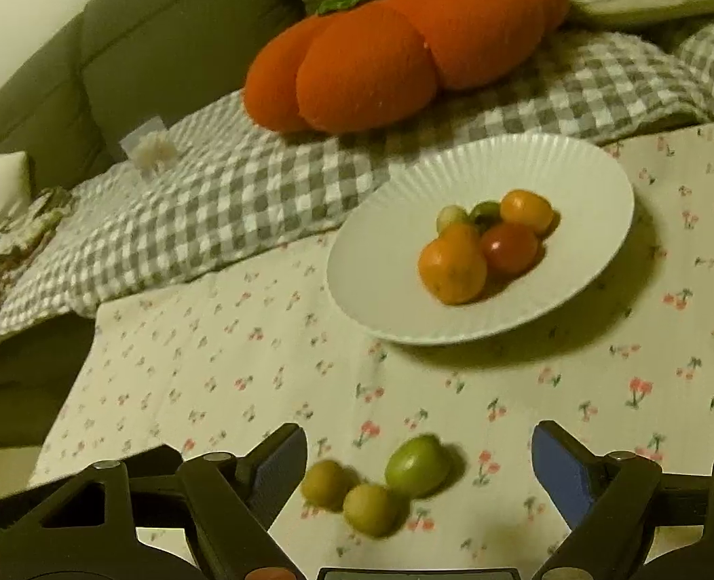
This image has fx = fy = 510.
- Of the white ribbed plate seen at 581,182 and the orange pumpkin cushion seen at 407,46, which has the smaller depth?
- The white ribbed plate is nearer the lens.
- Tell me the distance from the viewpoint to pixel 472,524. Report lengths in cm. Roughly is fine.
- Close to 22 centimeters.
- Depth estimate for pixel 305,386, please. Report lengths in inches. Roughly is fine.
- Roughly 13 inches from the viewpoint.
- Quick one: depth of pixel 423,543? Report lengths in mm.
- Around 222 millimeters.
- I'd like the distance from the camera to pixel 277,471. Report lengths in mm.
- 110 millimeters or so.
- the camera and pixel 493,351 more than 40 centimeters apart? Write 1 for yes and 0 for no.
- 0
